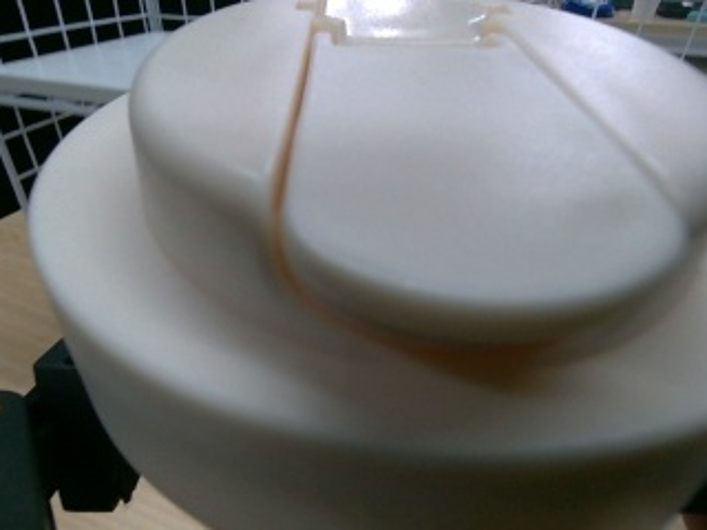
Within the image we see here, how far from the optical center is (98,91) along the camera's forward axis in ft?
0.77

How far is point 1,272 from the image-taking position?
1.442 feet

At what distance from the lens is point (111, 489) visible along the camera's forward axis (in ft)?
0.27

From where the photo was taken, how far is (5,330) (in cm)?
37.4
